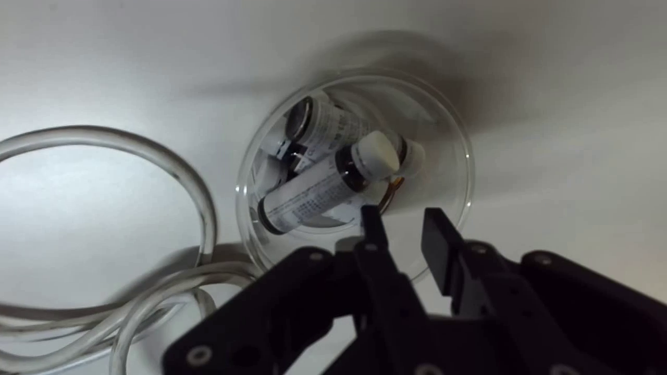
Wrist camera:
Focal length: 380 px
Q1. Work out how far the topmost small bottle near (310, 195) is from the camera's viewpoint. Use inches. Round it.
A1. 7

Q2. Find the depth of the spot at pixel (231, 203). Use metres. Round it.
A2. 0.24

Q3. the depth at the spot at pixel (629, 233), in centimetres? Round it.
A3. 36

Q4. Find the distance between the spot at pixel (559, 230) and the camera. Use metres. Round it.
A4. 0.33

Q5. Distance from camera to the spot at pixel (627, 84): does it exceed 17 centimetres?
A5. yes

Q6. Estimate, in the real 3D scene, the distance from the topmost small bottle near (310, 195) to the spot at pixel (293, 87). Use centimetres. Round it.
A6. 7

